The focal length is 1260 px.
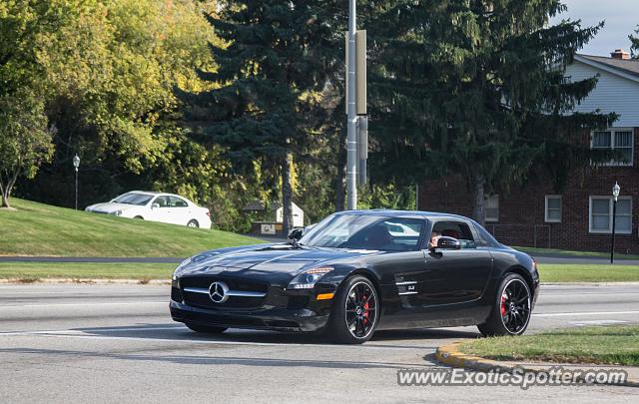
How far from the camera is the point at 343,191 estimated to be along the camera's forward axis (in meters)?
61.7

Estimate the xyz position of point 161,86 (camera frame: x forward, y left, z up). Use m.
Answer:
(65.94, 8.25, 6.04)

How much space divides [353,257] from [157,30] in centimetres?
5505

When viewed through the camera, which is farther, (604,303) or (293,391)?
(604,303)

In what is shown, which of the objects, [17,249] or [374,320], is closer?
[374,320]

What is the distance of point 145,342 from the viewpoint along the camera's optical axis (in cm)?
1258

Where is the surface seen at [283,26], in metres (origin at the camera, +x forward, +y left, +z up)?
(60.09, 1.73, 8.35)

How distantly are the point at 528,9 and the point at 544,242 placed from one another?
12.4 m

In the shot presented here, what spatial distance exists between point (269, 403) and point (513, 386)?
7.13ft

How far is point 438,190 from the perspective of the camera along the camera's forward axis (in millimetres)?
65000

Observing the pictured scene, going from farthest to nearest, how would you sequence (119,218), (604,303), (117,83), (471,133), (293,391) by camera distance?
(117,83)
(471,133)
(119,218)
(604,303)
(293,391)

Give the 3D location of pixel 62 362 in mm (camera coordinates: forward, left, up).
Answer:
(10641, 2164, -1353)

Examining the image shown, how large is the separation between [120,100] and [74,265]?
34108mm

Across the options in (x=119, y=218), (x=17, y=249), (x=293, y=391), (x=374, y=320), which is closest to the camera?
(x=293, y=391)

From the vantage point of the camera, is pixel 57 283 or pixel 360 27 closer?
pixel 57 283

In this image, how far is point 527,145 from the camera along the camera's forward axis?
53.9 m

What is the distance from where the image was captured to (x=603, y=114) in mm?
56375

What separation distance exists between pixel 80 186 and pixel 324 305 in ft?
177

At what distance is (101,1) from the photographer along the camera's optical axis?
61562mm

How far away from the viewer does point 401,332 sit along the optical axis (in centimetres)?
1521

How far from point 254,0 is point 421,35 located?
31.8 feet

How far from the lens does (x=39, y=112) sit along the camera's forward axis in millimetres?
47844

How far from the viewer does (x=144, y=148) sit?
6309 cm
